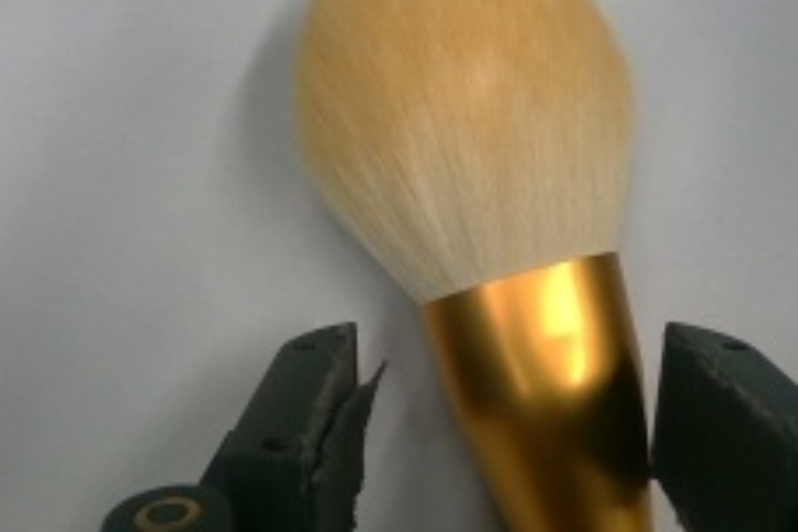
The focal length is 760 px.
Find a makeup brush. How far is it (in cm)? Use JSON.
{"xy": [463, 78], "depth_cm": 7.9}
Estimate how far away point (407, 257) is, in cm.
8.7
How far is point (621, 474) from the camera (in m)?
0.09
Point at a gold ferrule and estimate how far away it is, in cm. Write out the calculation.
Position in the image: (530, 334)
Endpoints: (477, 458), (640, 418)
Span in the image = √((640 - 477)² + (458 - 418)²) = 168 px
Real span ≈ 2.0 cm
Distance from the camera = focal length · real span / span in the image = 760 · 2.0 / 168 = 9.0 cm
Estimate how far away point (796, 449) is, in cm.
6.9
